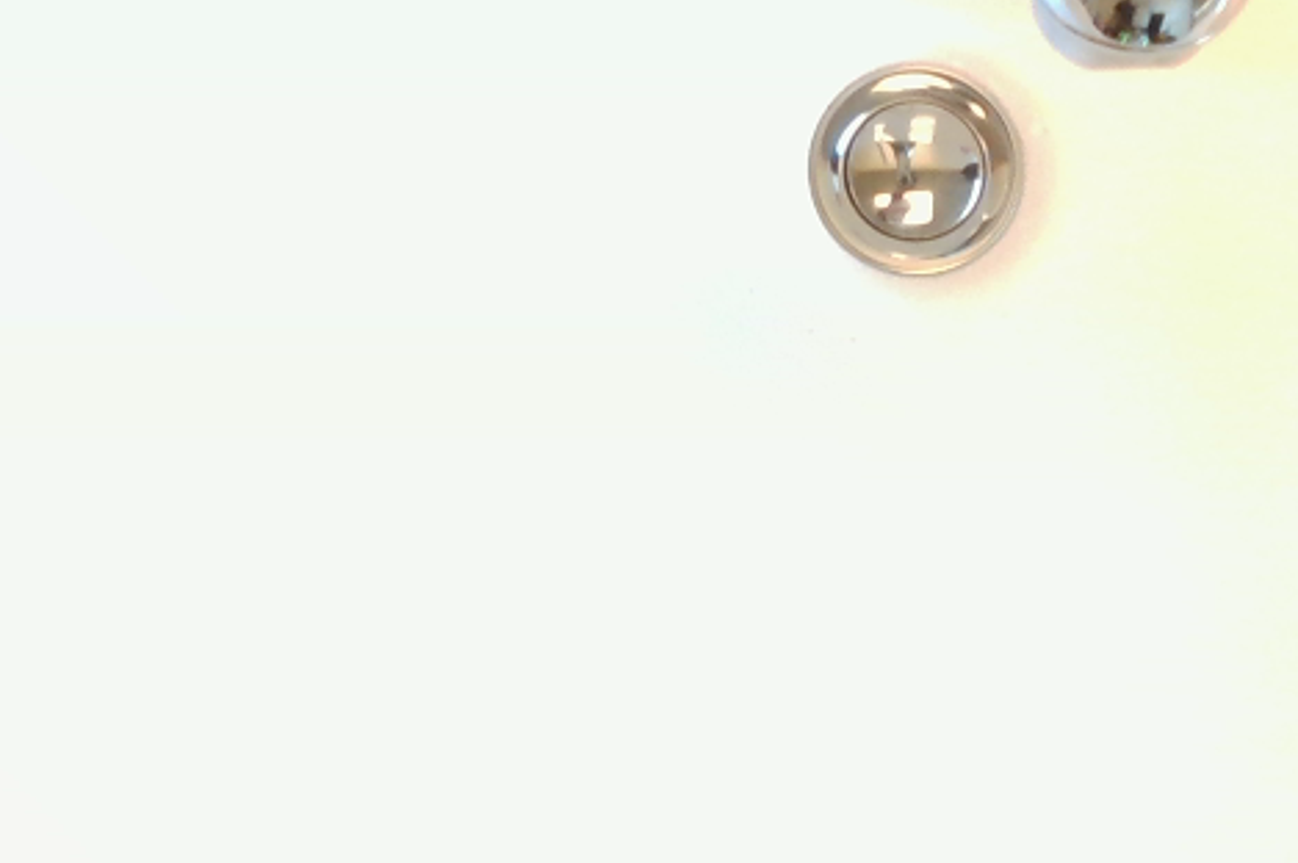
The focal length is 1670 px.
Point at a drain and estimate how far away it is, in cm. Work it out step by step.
Pixel: (922, 167)
Endpoints: (839, 98), (990, 248)
Size in pixels = √((990 - 839)² + (248 - 98)²) = 213 px
Real size ≈ 6.4 cm
Distance = focal length × real size / size in pixels = 1670 × 6.4 / 213 = 50.2 cm
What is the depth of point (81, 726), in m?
0.506
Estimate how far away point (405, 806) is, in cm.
50.1
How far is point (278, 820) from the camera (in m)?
0.501
